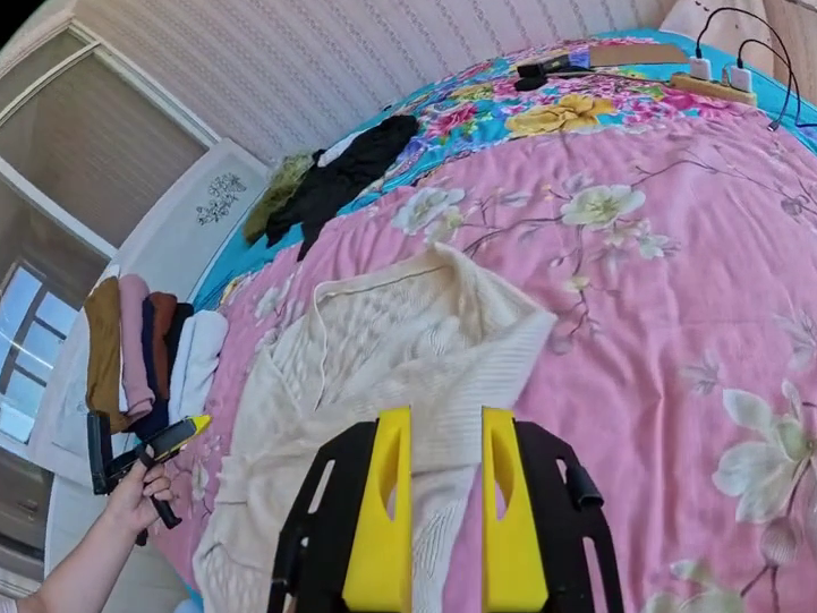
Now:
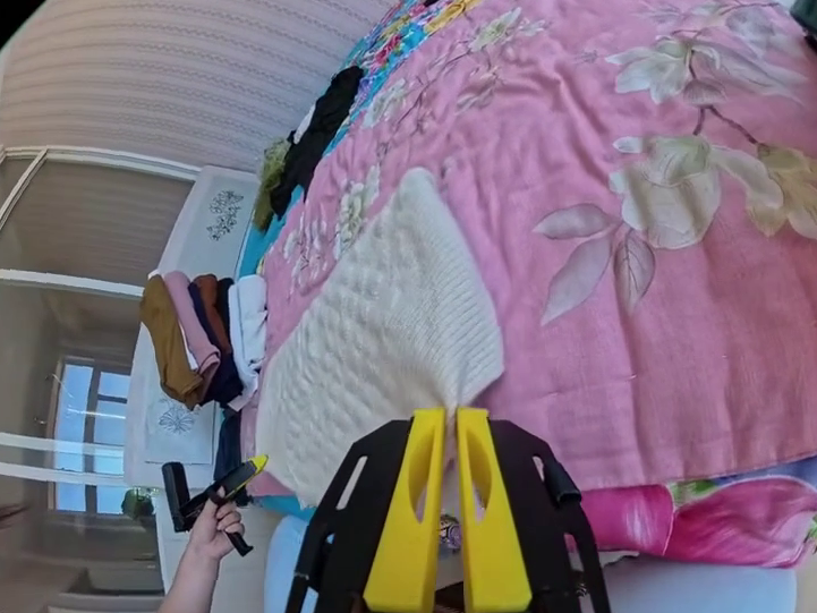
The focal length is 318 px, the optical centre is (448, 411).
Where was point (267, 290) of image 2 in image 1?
[226, 338]
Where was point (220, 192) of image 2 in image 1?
[226, 173]
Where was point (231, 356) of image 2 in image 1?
[166, 403]
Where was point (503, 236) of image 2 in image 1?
hidden
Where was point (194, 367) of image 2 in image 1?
[122, 408]
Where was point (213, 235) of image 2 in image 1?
[200, 217]
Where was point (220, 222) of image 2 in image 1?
[212, 206]
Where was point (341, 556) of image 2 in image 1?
on the gripper
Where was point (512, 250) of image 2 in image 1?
out of view
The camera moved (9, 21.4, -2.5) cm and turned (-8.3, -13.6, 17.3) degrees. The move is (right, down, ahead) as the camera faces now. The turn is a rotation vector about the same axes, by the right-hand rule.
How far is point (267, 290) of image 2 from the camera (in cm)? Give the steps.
In image 1: (226, 338)
Lens distortion: too large to triangulate
Depth by eye ≈ 84.5 cm
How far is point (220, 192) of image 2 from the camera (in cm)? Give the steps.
In image 1: (226, 173)
Lens distortion: too large to triangulate
Depth by eye ≈ 137.6 cm
